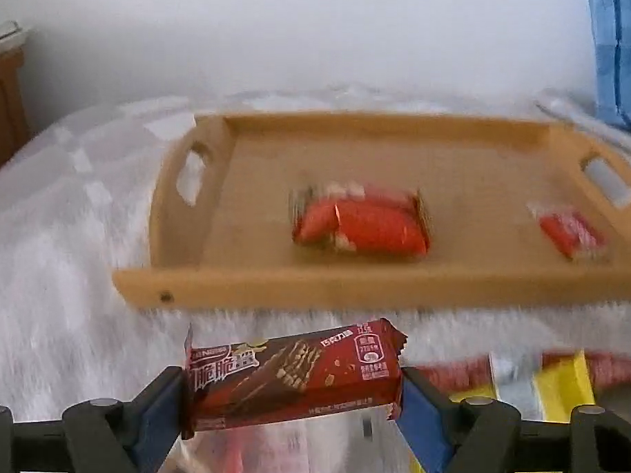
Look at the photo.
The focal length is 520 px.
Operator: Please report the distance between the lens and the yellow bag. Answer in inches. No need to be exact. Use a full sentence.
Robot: In camera coordinates, the yellow bag has a depth of 8 inches.
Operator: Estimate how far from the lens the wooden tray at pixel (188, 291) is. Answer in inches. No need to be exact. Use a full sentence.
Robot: From the lens, the wooden tray at pixel (188, 291) is about 11 inches away.
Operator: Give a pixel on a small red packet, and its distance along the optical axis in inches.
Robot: (567, 233), 13 inches
